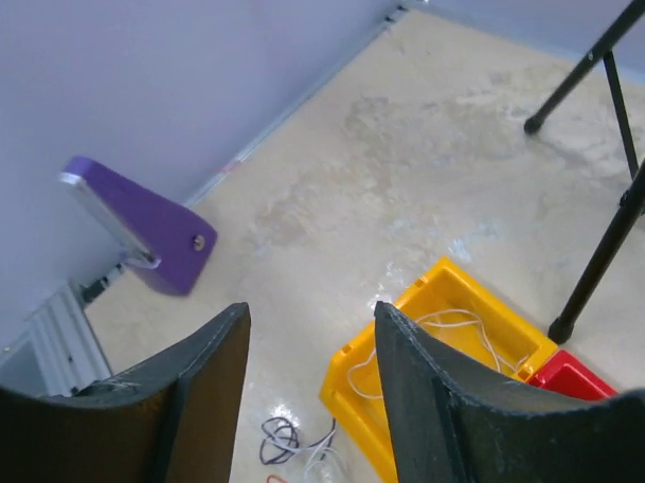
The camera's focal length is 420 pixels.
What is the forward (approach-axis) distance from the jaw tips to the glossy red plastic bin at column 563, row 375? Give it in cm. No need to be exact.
Around 5 centimeters forward.

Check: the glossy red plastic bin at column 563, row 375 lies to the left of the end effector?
no

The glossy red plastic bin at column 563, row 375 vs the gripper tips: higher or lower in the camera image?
In the camera image, the glossy red plastic bin at column 563, row 375 appears lower than the gripper tips.

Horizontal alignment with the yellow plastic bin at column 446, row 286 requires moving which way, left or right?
That's right.

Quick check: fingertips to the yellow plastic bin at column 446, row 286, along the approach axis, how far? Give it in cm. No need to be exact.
Something like 15 centimeters.

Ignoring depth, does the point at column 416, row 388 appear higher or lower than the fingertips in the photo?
The point at column 416, row 388 is lower in the photo.

